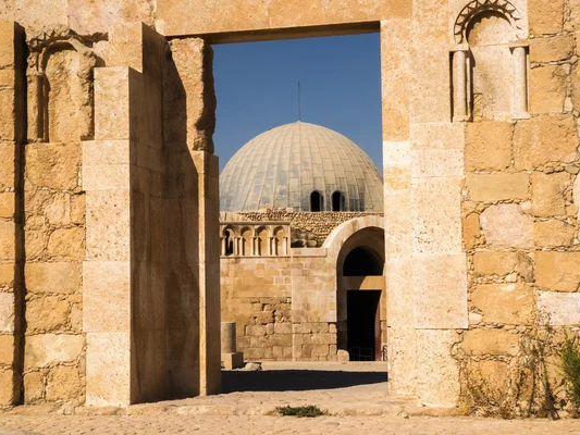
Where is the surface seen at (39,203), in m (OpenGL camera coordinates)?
(-2.37, 0.13, -8.44)

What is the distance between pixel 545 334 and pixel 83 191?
4.34 meters

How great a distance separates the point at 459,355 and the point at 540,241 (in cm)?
116

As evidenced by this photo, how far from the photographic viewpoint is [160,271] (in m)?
8.88

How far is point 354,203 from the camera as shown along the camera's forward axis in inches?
1554

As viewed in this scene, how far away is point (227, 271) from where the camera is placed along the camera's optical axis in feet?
76.9

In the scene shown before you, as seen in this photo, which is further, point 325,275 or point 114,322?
point 325,275

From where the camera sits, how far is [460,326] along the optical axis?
7.42 meters

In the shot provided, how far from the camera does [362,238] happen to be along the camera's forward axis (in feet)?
82.7

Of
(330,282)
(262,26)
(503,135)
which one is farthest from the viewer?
(330,282)

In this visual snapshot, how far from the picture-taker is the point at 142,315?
328 inches

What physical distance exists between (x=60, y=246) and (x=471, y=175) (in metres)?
3.86

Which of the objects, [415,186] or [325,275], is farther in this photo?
[325,275]

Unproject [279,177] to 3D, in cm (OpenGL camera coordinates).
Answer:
(-49, 177, -3954)

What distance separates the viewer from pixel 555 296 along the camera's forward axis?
7.17m

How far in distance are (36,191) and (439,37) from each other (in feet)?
13.3

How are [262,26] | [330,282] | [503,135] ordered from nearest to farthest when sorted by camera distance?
1. [503,135]
2. [262,26]
3. [330,282]

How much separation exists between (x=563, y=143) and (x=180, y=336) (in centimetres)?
421

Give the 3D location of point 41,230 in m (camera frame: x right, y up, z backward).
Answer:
(-2.35, -0.12, -8.44)

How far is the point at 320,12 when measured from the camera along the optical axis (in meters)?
8.81

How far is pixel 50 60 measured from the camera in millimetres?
8615

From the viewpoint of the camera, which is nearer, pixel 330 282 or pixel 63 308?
pixel 63 308

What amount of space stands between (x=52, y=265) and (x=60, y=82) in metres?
1.78
